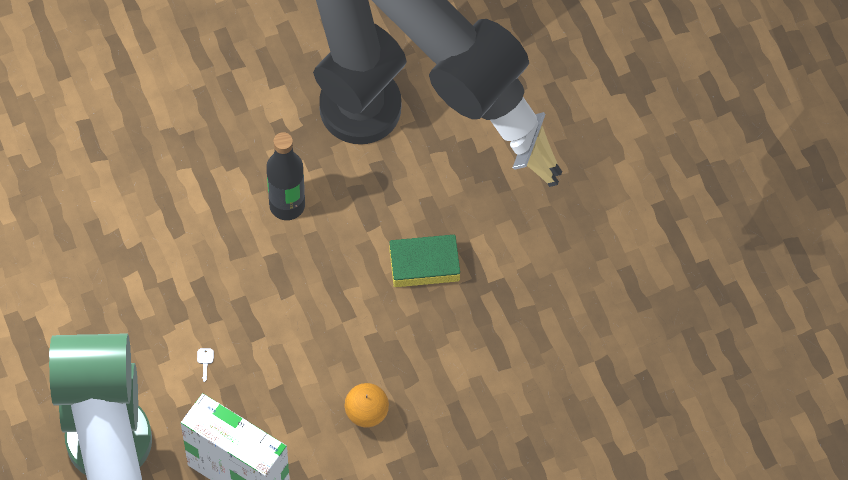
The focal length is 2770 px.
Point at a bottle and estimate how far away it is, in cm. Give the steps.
Position in the image: (285, 180)
Edges: (267, 177), (303, 174)
Span in pixels = √((303 - 267)² + (177 - 174)²) = 36 px
Actual span ≈ 6.0 cm
Distance from the camera = focal length · actual span / span in pixels = 2770 · 6.0 / 36 = 461.7 cm
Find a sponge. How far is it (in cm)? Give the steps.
Position in the image: (424, 260)
Edges: (391, 263), (458, 257)
Span in pixels = √((458 - 391)² + (263 - 257)²) = 67 px
Actual span ≈ 11.0 cm
Distance from the camera = focal length · actual span / span in pixels = 2770 · 11.0 / 67 = 454.8 cm
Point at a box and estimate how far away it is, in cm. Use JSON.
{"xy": [230, 445], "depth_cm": 423.6}
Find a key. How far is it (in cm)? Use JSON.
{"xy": [205, 359], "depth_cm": 449.6}
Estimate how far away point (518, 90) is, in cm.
424.6
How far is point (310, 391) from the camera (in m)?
4.478
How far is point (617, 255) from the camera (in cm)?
459.0
